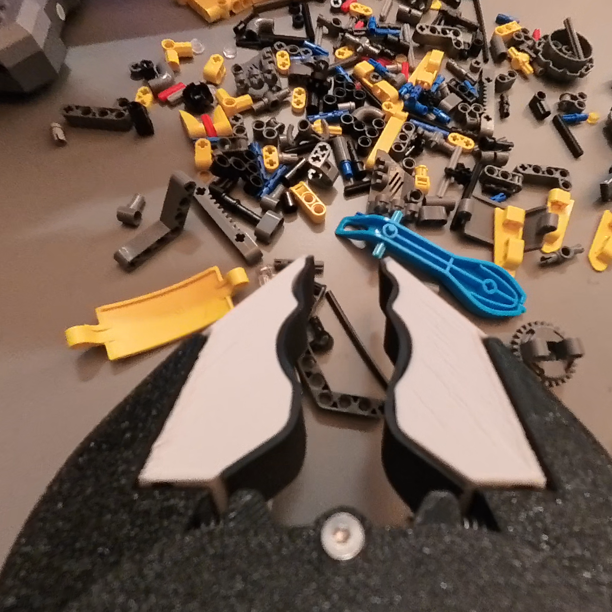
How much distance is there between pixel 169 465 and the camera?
0.069 metres

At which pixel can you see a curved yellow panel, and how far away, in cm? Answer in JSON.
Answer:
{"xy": [160, 309], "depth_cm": 17.3}

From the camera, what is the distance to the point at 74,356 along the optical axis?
0.170 m

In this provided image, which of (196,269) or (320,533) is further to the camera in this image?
(196,269)

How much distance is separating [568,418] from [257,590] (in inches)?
2.44

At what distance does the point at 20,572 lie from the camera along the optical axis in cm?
5.8

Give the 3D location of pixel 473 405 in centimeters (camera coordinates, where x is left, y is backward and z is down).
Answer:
(-3.4, -7.3, 2.0)

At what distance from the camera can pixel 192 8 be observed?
0.243 meters

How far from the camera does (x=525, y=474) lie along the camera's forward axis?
2.37 inches

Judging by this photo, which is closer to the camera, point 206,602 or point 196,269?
point 206,602

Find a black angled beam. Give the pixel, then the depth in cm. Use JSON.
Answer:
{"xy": [332, 400], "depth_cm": 15.4}

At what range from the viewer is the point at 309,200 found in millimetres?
192

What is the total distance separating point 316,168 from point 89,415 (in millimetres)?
146

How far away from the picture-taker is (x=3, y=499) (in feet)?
0.499

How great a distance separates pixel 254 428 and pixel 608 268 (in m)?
0.207

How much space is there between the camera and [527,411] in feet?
0.231

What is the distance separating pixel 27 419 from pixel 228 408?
125 mm

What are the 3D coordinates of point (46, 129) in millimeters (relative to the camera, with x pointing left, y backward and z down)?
(131, -210, -92)
